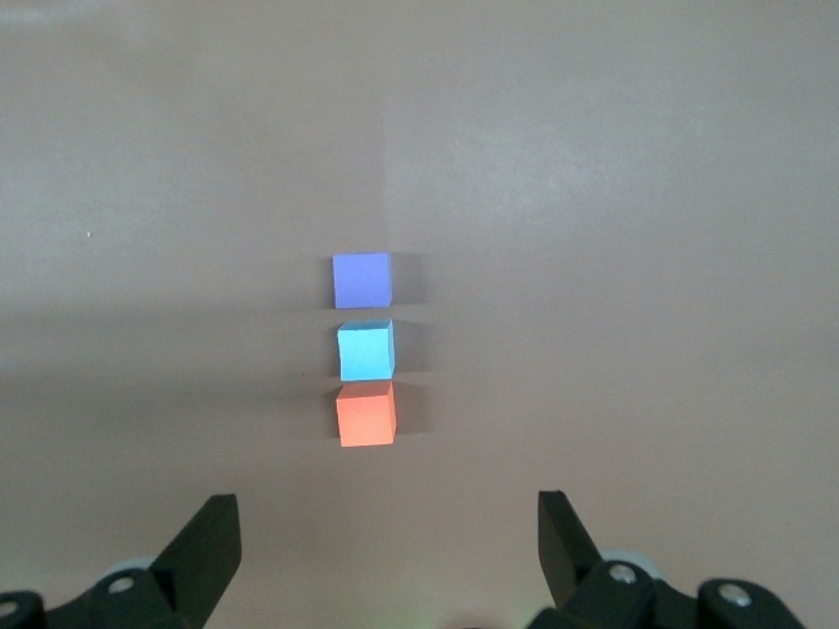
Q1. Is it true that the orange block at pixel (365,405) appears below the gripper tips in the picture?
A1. No.

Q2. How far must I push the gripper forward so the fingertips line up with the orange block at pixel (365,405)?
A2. The orange block at pixel (365,405) is 42.1 cm ahead.

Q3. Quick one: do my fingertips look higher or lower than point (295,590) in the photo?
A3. The fingertips are higher in the photo.

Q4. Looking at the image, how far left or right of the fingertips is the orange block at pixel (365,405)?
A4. It's 5.2 cm to the left.

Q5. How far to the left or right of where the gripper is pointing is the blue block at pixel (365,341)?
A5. Just about 5.1 cm to the left.

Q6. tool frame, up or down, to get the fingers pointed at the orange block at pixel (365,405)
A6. In gripper coordinates, the vertical direction toward the orange block at pixel (365,405) is down.

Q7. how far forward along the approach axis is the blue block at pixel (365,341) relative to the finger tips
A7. 41.6 cm forward.

